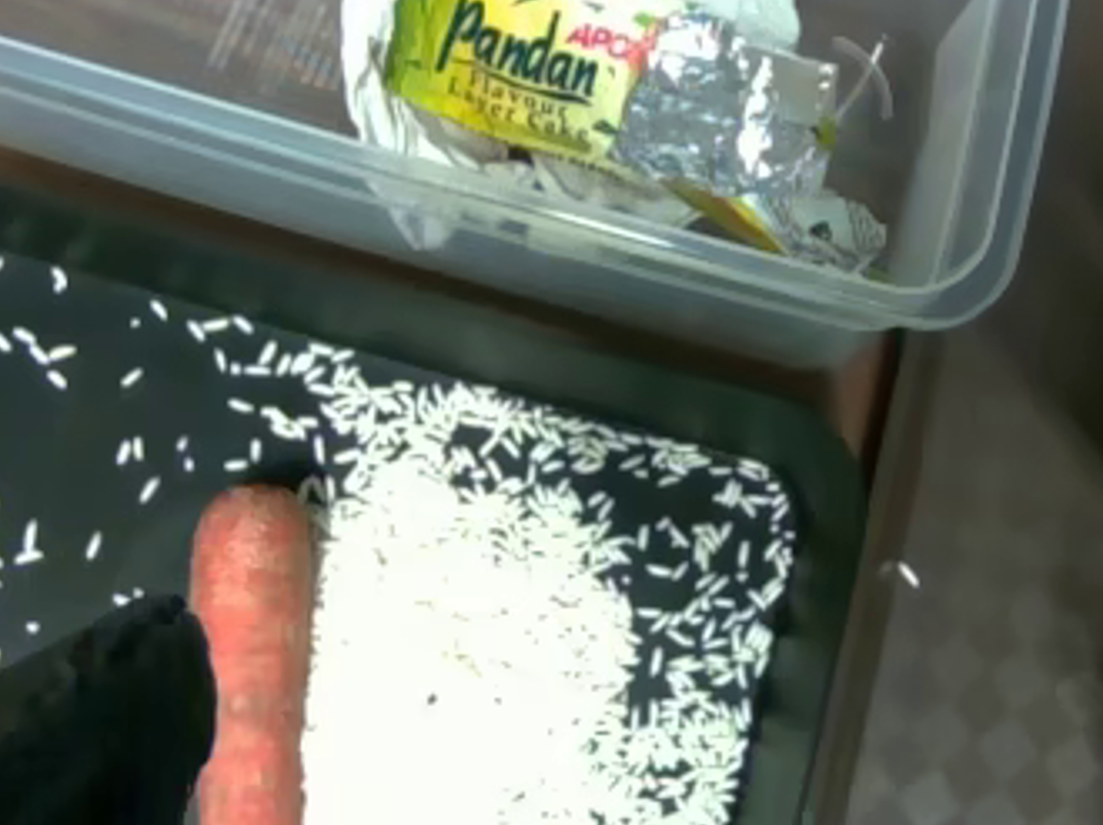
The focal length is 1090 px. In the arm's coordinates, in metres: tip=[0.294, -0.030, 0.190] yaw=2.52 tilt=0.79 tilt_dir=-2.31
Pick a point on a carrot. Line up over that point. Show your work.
Carrot: at (252, 559)
Going straight down, the gripper lands at: (621, 642)
Gap right in the image: about -0.087 m
Gap up in the image: about 0.017 m
Image right, in the arm's axes = (cos(yaw), sin(yaw)) = (cos(2.52), sin(2.52)) = (-0.813, 0.582)
Image up, in the arm's axes = (-sin(yaw), cos(yaw)) = (-0.582, -0.813)
Move = gap right * image right + gap up * image up = -0.087 * (-0.813, 0.582) + 0.017 * (-0.582, -0.813) = (0.061, -0.064) m
Goal = tip + move = (0.294, -0.030) + (0.061, -0.064) = (0.355, -0.094) m
Length of the move = sqrt(0.061^2 + (-0.064)^2) = 0.088 m
Lined up before the move (within 0.02 m)? 0.088 >= 0.02, so no
